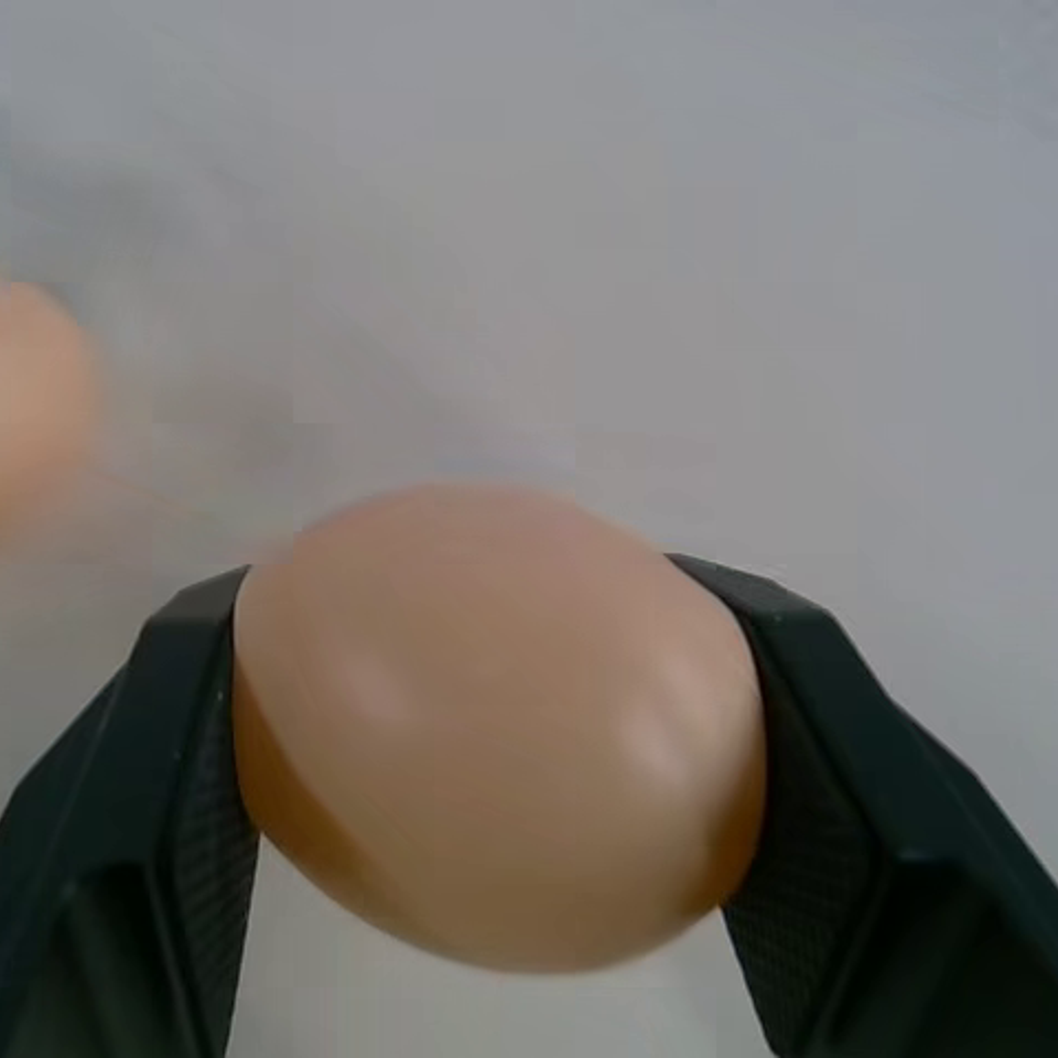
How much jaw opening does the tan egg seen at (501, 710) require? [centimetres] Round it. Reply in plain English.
It measures about 4 centimeters.
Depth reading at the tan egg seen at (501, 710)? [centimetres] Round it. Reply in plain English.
7 centimeters or so.
